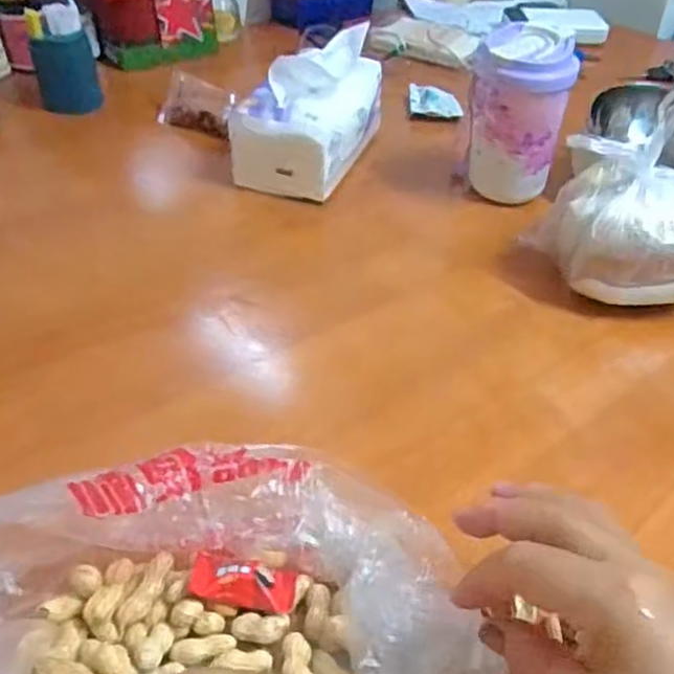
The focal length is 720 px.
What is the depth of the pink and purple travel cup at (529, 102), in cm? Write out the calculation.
Opposite edges: (536, 25), (485, 199)
Real span ≈ 16.2 cm
Apparent span = √((536 − 485)² + (199 − 25)²) = 181 px
Depth = focal length × real span ÷ apparent span = 720 × 16.2 ÷ 181 = 64.4 cm
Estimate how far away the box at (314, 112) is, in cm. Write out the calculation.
Opposite edges: (367, 21), (241, 188)
Real span ≈ 19.3 cm
Apparent span = √((367 − 241)² + (188 − 21)²) = 209 px
Depth = focal length × real span ÷ apparent span = 720 × 19.3 ÷ 209 = 66.5 cm
